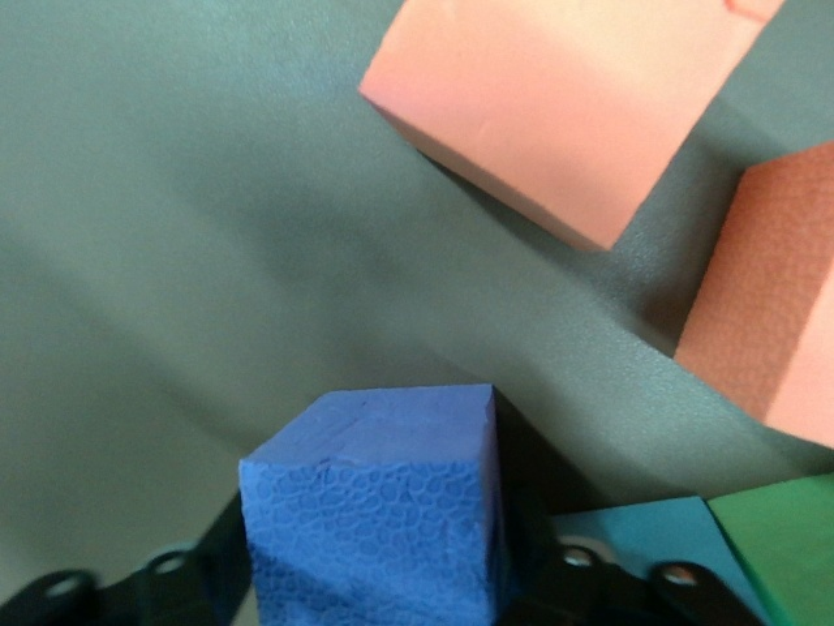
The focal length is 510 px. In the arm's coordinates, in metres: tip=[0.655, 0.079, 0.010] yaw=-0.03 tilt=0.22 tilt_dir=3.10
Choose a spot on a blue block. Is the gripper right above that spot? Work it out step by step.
Blue block: at (374, 527)
Where the gripper would land: (386, 498)
Error right in the picture ≈ 0.010 m (measured in the arm's xy plane; from this camera angle, the point appears left of the landing spot)
Error up in the picture ≈ 0.017 m (measured in the arm's xy plane; from this camera angle, the point appears below the landing spot)
Picture right, in the arm's axes = (cos(yaw), sin(yaw)) = (cos(-0.03), sin(-0.03)) = (1.000, -0.030)
Picture up, in the arm's axes = (-sin(yaw), cos(yaw)) = (0.030, 1.000)
Move = error right * picture right + error up * picture up = 0.010 * (1.000, -0.030) + 0.017 * (0.030, 1.000) = (0.011, 0.017) m
Goal = tip + move = (0.655, 0.079) + (0.011, 0.017) = (0.666, 0.096) m
Distance to move = sqrt(0.011^2 + 0.017^2) = 0.02025 m
Lined up (within 0.02 m)? 0.02025 >= 0.02, so no
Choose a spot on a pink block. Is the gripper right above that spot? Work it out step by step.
Pink block: at (560, 104)
Where the gripper would land: (386, 498)
Error right in the picture ≈ 0.050 m
Error up in the picture ≈ 0.107 m
Picture right, in the arm's axes = (cos(yaw), sin(yaw)) = (cos(-0.03), sin(-0.03)) = (1.000, -0.030)
Picture up, in the arm's axes = (-sin(yaw), cos(yaw)) = (0.030, 1.000)
Move = error right * picture right + error up * picture up = 0.050 * (1.000, -0.030) + 0.107 * (0.030, 1.000) = (0.053, 0.105) m
Goal = tip + move = (0.655, 0.079) + (0.053, 0.105) = (0.708, 0.184) m
Distance to move = sqrt(0.053^2 + 0.105^2) = 0.118 m
Lined up (within 0.02 m)? 0.118 >= 0.02, so no
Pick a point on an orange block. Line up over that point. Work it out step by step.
Orange block: at (757, 339)
Where the gripper would land: (386, 498)
Error right in the picture ≈ 0.093 m
Error up in the picture ≈ 0.060 m
Picture right, in the arm's axes = (cos(yaw), sin(yaw)) = (cos(-0.03), sin(-0.03)) = (1.000, -0.030)
Picture up, in the arm's axes = (-sin(yaw), cos(yaw)) = (0.030, 1.000)
Move = error right * picture right + error up * picture up = 0.093 * (1.000, -0.030) + 0.060 * (0.030, 1.000) = (0.095, 0.057) m
Goal = tip + move = (0.655, 0.079) + (0.095, 0.057) = (0.750, 0.136) m
Distance to move = sqrt(0.095^2 + 0.057^2) = 0.111 m
Already lined up (within 0.02 m)? 0.111 >= 0.02, so no
